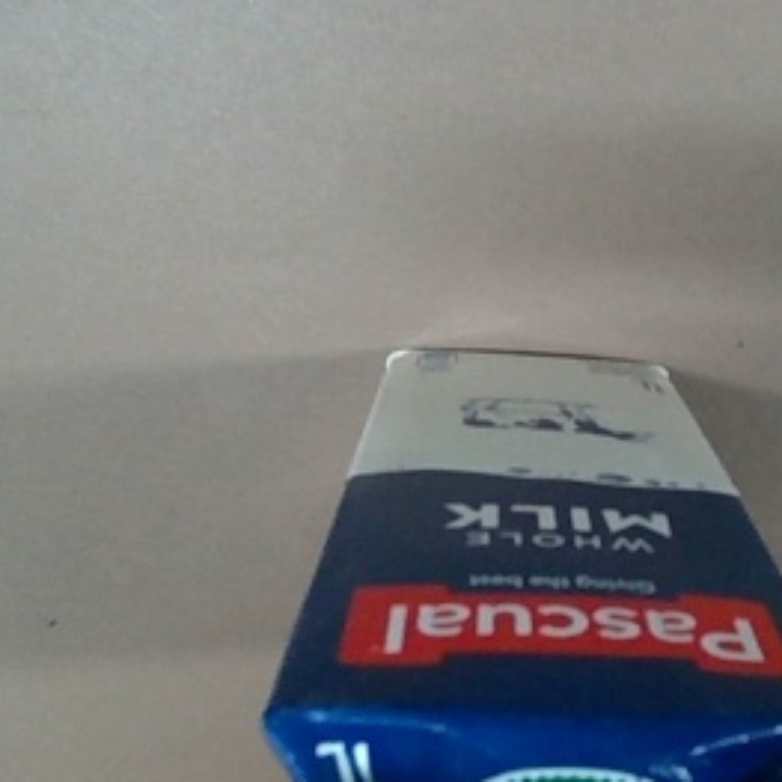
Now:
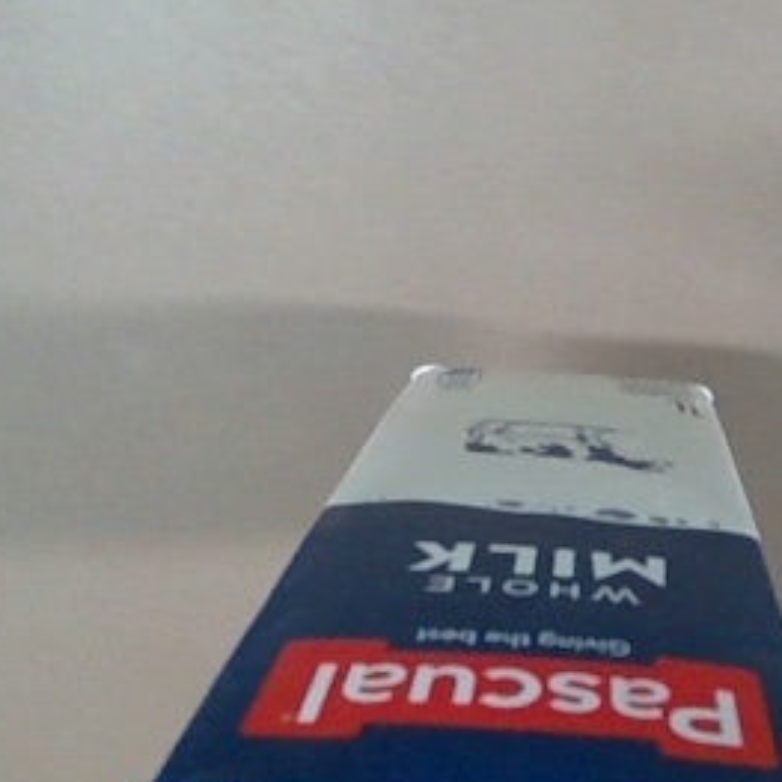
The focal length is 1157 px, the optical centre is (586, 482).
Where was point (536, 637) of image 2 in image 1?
moved
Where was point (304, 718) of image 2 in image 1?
moved
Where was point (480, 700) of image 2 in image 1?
moved
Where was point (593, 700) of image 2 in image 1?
moved
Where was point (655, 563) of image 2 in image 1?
moved
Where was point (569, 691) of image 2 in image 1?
moved
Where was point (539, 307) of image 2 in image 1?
[744, 320]
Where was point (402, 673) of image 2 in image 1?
moved
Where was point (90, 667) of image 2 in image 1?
out of view
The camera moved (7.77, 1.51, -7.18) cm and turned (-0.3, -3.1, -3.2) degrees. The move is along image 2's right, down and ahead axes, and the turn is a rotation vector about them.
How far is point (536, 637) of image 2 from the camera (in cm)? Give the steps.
Match in image 1: it moved, so can't triangulate
Estimated depth ≈ 14.1 cm
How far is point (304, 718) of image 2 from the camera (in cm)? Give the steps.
Match in image 1: it moved, so can't triangulate
Estimated depth ≈ 12.1 cm
